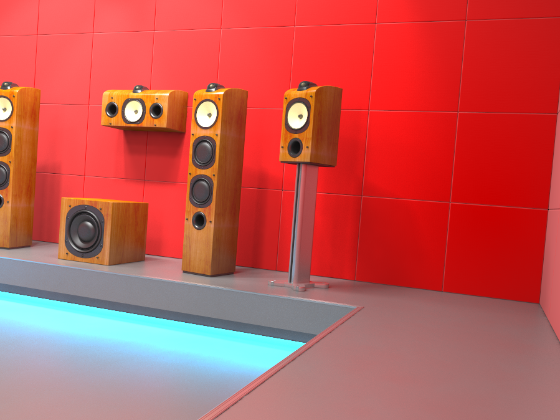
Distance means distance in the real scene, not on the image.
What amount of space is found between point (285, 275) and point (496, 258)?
1.18 m

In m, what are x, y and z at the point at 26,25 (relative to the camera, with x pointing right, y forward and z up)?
(-1.86, 4.14, 1.35)

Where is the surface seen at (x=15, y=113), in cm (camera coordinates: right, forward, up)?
(-164, 347, 60)

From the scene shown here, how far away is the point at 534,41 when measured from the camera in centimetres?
289

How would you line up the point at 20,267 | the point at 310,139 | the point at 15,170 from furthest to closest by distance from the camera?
the point at 15,170
the point at 20,267
the point at 310,139

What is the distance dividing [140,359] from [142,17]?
2456mm

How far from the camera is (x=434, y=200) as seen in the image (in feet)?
10.1

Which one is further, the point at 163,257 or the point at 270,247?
the point at 163,257

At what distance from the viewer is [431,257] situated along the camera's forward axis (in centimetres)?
308

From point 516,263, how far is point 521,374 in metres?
1.46

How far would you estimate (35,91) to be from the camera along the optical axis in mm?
3644

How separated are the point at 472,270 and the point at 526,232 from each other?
13.4 inches

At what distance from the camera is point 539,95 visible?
2.89 meters

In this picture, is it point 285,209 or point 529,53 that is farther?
point 285,209

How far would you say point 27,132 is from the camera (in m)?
3.59

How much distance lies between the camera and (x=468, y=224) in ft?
9.88

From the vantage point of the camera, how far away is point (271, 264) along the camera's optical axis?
11.2ft

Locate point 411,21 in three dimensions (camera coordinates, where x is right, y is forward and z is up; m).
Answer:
(0.74, 3.13, 1.07)

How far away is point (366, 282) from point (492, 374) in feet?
5.38

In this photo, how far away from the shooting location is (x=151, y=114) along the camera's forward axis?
3.47m

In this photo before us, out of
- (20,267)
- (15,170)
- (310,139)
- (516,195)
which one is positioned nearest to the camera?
(310,139)

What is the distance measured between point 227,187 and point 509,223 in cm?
153
